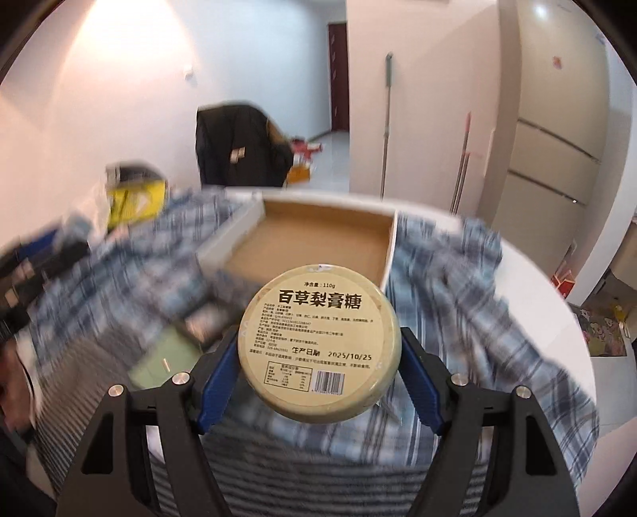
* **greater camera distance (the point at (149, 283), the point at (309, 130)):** The point at (309, 130).
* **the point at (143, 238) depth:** 38.3 cm.
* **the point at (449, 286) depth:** 27.8 cm.
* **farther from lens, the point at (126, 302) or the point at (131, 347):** The point at (126, 302).
